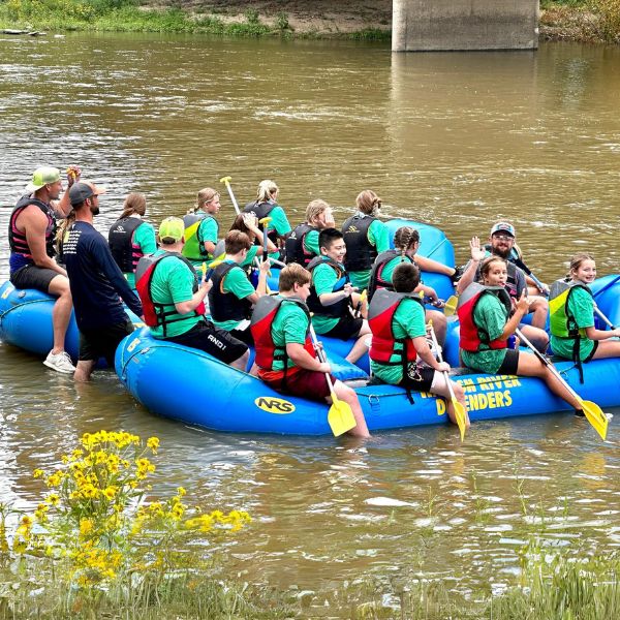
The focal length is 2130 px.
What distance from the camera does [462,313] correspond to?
14.9 metres

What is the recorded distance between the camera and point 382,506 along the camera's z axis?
12.3 meters

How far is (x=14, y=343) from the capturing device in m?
17.6

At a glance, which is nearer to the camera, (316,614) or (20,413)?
(316,614)

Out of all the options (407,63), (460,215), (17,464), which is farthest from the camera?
(407,63)

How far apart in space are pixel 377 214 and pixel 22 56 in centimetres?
4536

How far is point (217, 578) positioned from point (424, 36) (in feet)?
189

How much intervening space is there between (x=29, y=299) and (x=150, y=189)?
12.9 meters

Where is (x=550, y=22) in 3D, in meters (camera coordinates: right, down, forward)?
(8.45, -10.12, 74.75)

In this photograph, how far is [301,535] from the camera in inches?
457

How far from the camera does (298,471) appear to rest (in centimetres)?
1322

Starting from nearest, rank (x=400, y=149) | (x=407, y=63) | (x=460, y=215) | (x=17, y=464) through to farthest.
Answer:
(x=17, y=464) < (x=460, y=215) < (x=400, y=149) < (x=407, y=63)

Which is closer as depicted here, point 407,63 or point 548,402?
point 548,402

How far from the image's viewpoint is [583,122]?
135 ft

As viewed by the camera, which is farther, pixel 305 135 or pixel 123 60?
pixel 123 60

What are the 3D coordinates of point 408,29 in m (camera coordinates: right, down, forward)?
(3.10, -8.82, 66.85)

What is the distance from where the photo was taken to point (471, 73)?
5599cm

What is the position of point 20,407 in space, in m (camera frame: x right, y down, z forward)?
(-2.09, 0.70, 15.30)

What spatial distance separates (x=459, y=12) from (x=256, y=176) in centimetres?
3689

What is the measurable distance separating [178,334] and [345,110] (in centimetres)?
2940

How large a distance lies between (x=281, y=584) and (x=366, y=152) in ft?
83.0

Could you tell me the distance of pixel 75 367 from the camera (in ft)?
54.5

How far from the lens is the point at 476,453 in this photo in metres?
13.9
